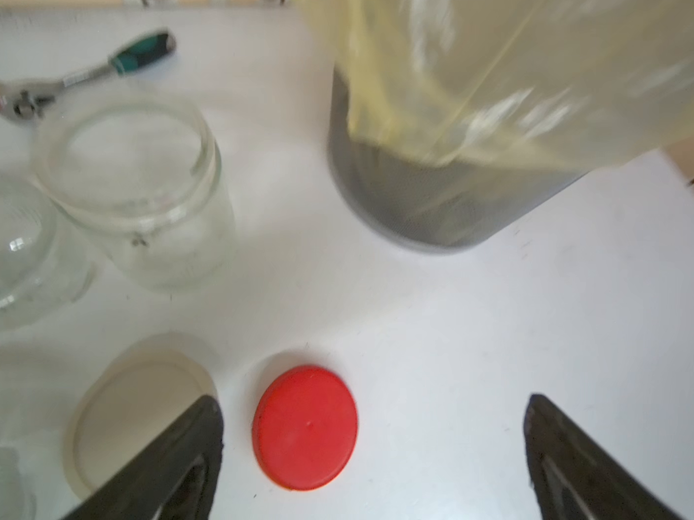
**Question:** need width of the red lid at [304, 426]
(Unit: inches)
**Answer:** Around 3 inches, I'd say.

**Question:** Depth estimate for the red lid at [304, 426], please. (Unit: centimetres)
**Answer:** Roughly 22 centimetres from the viewpoint.

